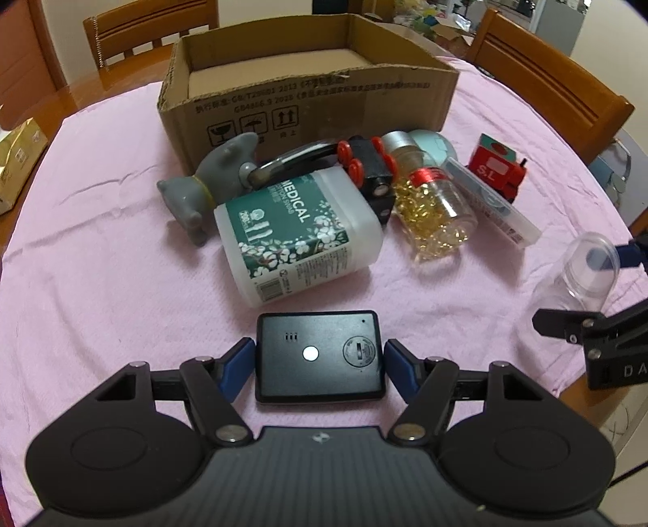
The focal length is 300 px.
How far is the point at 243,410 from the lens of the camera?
146mm

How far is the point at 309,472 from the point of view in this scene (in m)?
0.048

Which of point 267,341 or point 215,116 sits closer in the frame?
point 267,341

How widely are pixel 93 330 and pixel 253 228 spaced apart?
0.441ft

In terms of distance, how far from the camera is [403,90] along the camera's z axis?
0.688 ft

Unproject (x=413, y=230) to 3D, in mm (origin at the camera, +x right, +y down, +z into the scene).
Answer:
(61, -28, 192)

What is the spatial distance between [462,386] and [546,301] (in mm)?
114

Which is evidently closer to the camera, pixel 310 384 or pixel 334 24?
pixel 310 384

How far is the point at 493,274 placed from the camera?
19.7cm

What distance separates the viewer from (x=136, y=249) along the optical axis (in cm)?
19.3

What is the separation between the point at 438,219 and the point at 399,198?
0.034 meters

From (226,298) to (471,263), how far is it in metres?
0.171

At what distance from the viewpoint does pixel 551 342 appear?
0.560 ft

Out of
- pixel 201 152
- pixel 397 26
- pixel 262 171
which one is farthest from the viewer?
pixel 397 26

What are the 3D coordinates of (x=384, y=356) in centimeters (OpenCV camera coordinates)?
(3.3, 4.3, 14.8)

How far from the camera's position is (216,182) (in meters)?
0.176

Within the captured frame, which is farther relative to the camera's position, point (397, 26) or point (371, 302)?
point (397, 26)

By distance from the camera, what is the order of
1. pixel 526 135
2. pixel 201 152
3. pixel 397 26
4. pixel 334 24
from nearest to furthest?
pixel 201 152, pixel 526 135, pixel 334 24, pixel 397 26

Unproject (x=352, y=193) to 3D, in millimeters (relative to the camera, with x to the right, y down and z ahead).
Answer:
(18, -45, 169)

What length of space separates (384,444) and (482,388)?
0.174 feet

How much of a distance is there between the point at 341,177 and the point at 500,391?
14.3 centimetres

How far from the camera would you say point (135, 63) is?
1.301ft

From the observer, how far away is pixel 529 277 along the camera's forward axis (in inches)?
7.75
